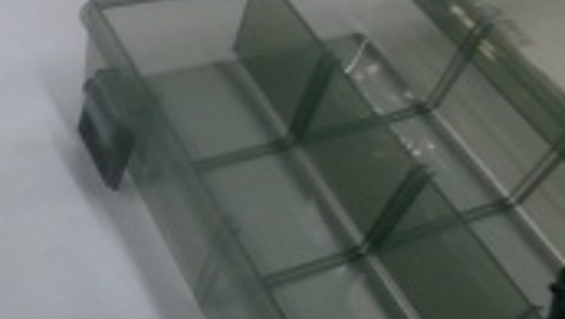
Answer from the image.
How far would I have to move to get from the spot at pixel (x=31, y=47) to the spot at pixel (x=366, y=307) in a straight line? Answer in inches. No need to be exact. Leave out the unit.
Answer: 6
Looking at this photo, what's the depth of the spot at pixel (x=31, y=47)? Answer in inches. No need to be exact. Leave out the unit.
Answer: 10
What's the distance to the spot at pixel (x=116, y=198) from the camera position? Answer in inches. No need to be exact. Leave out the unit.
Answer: 9
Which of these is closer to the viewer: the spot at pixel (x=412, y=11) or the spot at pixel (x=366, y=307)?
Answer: spot at pixel (x=366, y=307)
